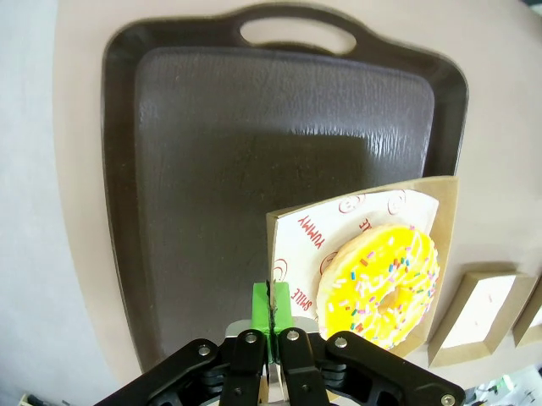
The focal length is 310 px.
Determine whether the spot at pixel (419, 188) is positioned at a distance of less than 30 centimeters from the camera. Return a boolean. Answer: true
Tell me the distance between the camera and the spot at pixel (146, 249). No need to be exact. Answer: Its depth is about 27 centimeters.
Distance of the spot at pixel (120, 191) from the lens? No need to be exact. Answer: Somewhere near 23 centimeters.
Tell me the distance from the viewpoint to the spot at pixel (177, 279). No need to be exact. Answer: 29 centimeters or so.
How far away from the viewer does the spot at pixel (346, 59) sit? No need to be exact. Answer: Around 22 centimeters.
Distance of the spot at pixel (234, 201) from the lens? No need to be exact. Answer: I'd estimate 26 centimeters.
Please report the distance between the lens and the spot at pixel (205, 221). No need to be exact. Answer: I'd estimate 26 centimeters.
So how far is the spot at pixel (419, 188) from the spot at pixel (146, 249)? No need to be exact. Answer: I get 24 centimeters.
